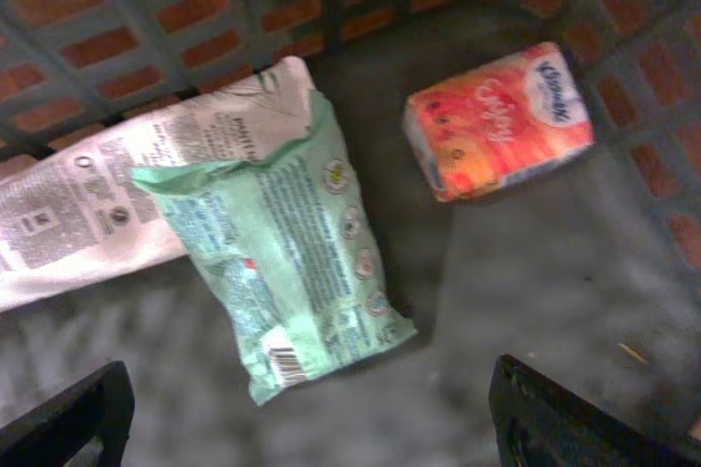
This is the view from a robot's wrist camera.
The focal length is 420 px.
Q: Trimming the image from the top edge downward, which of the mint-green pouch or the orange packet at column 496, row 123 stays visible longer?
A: The mint-green pouch.
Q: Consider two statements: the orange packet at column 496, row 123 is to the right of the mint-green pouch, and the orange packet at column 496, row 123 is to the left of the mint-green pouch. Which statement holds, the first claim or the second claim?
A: The first claim.
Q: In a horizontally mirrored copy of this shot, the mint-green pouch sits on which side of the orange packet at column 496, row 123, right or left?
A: Right.
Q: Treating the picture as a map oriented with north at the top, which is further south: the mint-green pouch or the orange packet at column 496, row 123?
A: The mint-green pouch.
